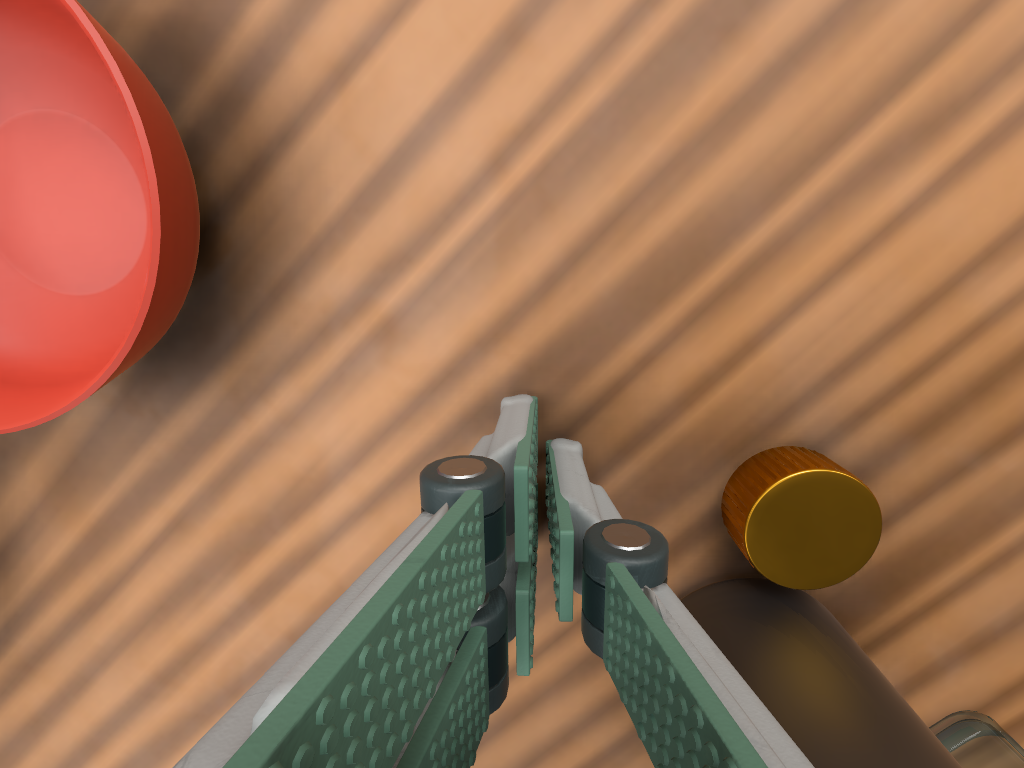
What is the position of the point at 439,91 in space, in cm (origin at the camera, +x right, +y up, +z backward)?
(-2.4, 9.6, -16.4)

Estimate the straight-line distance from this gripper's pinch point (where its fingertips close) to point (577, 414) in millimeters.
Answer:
34

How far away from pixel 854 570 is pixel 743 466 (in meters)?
0.048

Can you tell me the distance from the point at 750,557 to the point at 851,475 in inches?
1.68

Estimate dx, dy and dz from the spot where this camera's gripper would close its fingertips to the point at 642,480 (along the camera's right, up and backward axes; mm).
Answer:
(40, 1, -20)

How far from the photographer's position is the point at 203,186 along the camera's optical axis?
6.87 inches

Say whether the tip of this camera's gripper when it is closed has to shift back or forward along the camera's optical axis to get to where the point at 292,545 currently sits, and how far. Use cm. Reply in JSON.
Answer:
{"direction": "forward", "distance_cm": 3.4}

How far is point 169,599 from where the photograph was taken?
0.702 feet

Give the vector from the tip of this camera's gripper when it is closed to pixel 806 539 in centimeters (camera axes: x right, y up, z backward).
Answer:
(9.0, -1.5, 0.2)

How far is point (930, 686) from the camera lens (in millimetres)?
205

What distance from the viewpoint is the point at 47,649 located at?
22.3 centimetres

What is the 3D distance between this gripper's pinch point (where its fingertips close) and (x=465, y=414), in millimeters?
42

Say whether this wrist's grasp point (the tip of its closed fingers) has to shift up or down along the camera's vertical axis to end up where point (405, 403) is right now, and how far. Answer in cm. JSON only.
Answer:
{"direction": "up", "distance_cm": 3.1}

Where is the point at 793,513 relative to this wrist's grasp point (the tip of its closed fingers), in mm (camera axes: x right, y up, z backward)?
(84, -5, 4)

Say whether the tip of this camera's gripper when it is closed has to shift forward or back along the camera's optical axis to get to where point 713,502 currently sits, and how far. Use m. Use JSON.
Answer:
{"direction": "forward", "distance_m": 0.020}

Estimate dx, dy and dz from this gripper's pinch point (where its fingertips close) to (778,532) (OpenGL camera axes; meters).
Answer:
(0.080, -0.012, 0.002)

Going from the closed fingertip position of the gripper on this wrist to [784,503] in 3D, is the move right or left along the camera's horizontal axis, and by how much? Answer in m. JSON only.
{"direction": "right", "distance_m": 0.081}

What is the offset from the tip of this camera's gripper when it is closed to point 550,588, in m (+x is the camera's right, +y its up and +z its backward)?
(0.005, -0.045, -0.032)

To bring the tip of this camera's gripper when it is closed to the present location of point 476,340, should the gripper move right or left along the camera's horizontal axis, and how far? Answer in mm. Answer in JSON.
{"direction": "left", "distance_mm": 23}

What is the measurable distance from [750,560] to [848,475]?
0.140ft
